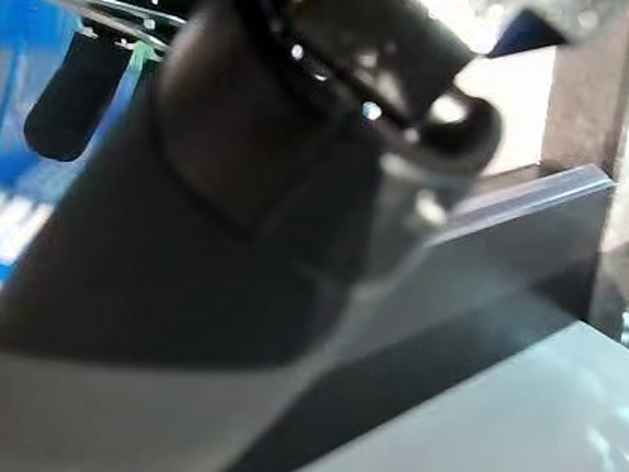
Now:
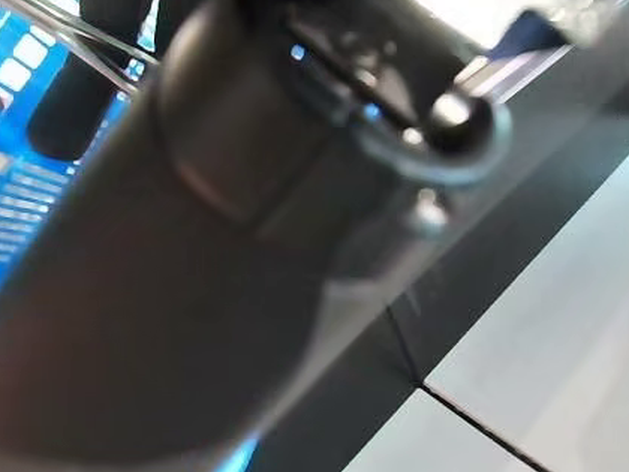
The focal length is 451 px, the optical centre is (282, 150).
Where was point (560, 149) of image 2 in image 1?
[449, 324]
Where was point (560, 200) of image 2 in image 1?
[431, 376]
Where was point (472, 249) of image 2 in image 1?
[303, 405]
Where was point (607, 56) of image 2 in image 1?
[537, 243]
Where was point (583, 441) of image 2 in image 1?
out of view
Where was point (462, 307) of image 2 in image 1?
[267, 464]
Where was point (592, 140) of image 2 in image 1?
[490, 323]
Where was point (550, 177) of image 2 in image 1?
[426, 350]
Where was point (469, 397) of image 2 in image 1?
out of view
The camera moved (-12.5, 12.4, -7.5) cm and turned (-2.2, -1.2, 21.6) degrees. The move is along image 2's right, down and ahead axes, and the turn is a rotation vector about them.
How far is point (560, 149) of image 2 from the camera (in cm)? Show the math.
In image 1: (449, 324)
Lens distortion: small
Corrected for the turn = (449, 324) rotated by (2.2, 1.2, -21.6) degrees = (507, 231)
Parallax in y = 231 - 149 = 82 px
Pixels from centre = 231 - 150 = 81 px
Depth = (focal length · move down - pixels from centre · move ahead) / parallax = (451 · 12.4 - 81 · (-7.5)) / 82 = (5592.4 - (-607.5)) / 82 = 6199.9 / 82 = 75.6 cm
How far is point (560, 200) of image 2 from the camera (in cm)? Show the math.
In image 1: (431, 376)
Lens distortion: small
Corrected for the turn = (431, 376) rotated by (2.2, 1.2, -21.6) degrees = (508, 286)
Parallax in y = 286 - 200 = 86 px
Pixels from centre = 286 - 150 = 136 px
Depth = (focal length · move down - pixels from centre · move ahead) / parallax = (451 · 12.4 - 136 · (-7.5)) / 86 = (5592.4 - (-1020)) / 86 = 6612.4 / 86 = 76.9 cm
